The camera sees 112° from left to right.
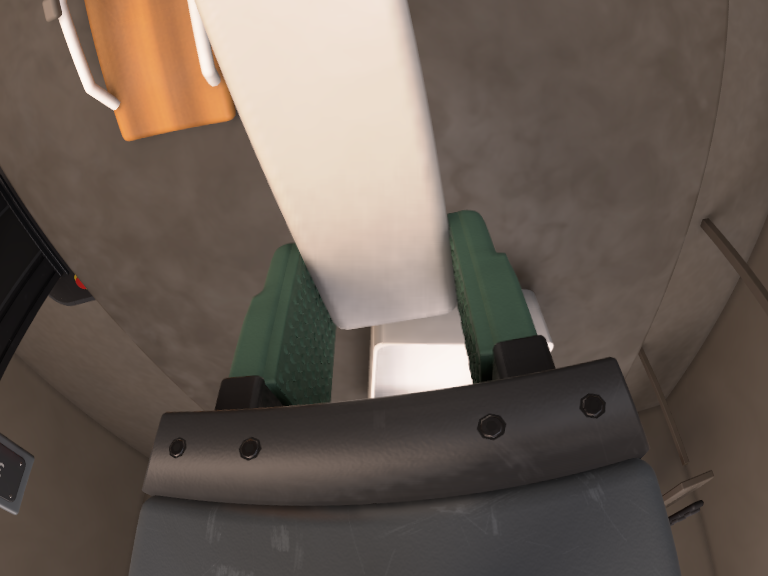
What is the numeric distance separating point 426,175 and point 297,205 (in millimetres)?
34

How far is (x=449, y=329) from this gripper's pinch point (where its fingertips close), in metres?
0.182

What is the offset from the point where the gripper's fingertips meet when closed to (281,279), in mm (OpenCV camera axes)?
(-30, 4, -23)

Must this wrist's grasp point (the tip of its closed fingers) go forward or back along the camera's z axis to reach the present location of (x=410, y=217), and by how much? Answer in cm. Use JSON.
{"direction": "back", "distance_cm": 2.8}

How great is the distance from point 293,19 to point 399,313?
9.4cm

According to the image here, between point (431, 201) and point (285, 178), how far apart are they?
0.038 meters

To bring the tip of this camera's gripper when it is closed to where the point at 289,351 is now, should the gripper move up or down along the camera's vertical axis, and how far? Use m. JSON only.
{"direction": "down", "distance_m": 0.022}

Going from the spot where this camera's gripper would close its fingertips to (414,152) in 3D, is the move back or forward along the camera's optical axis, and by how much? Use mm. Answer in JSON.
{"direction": "back", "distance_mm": 42}

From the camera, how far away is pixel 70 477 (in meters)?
1.480

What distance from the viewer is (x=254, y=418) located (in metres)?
0.070

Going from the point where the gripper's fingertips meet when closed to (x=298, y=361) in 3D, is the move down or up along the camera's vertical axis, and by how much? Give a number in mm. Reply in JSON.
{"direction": "down", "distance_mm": 25}

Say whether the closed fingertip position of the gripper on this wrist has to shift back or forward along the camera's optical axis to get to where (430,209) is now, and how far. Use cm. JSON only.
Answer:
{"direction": "back", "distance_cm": 3.0}

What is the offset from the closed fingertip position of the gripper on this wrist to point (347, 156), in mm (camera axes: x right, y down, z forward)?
(-9, -26, -41)

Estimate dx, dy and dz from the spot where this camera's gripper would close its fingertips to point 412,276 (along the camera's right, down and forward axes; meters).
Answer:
(0.008, 0.002, -0.013)

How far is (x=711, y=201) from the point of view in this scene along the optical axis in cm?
84.2

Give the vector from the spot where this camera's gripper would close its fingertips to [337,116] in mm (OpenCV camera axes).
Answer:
(-11, -33, -48)

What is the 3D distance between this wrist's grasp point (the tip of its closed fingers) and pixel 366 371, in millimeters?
317

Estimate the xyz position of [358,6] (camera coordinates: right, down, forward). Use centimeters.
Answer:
(-0.5, -5.7, 6.5)

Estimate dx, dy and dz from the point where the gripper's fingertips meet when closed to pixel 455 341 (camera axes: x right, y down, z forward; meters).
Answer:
(0.054, 0.047, 0.162)

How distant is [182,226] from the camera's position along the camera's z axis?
28.6 centimetres
